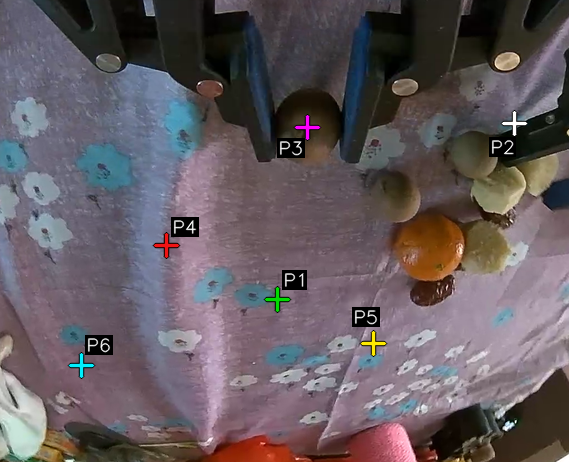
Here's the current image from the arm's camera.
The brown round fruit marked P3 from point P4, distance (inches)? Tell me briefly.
Approximately 3.1 inches.
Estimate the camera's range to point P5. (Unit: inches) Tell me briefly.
Somewhere near 9.2 inches.
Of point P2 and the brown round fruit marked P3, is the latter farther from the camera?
no
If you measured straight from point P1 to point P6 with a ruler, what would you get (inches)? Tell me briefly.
roughly 6.3 inches
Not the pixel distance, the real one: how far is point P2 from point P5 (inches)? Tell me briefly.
The distance is about 7.0 inches.
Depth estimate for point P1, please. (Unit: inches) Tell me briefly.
7.6 inches.
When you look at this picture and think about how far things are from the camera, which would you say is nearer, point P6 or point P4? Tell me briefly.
Point P4 is nearer.
